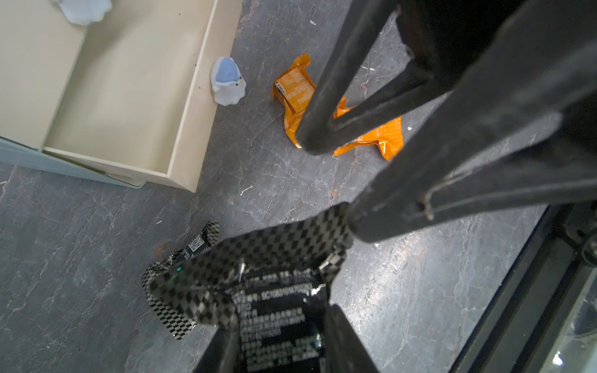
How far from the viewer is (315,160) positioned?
0.256 meters

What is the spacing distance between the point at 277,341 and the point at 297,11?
324 mm

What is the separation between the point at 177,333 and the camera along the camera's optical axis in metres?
0.202

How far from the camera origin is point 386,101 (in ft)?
0.344

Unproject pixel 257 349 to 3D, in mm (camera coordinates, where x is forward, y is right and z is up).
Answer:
(81, -14, -52)

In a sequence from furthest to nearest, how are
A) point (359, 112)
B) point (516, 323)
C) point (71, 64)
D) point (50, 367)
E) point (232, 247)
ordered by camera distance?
point (516, 323)
point (50, 367)
point (71, 64)
point (359, 112)
point (232, 247)

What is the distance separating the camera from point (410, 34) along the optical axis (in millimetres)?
95

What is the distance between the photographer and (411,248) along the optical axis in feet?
0.815

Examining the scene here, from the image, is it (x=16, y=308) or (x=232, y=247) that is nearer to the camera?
(x=232, y=247)

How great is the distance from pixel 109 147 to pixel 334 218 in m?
0.194

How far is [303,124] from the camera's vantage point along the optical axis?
0.311 ft

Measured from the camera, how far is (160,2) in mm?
204

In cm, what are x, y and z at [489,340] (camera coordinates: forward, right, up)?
(23.9, 17.8, -13.5)

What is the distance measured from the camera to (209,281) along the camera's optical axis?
0.253 feet

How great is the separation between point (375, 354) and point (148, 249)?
0.234 metres

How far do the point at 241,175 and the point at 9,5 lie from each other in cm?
17.7

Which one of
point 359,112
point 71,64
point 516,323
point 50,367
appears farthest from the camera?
point 516,323

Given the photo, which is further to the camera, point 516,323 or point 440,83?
point 516,323

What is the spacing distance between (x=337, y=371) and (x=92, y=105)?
0.238 metres

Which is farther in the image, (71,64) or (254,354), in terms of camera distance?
(71,64)

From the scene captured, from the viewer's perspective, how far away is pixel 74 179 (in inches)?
9.06

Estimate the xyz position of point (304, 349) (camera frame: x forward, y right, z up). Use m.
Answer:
(0.085, 0.002, -0.053)

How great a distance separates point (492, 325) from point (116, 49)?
41.5 centimetres
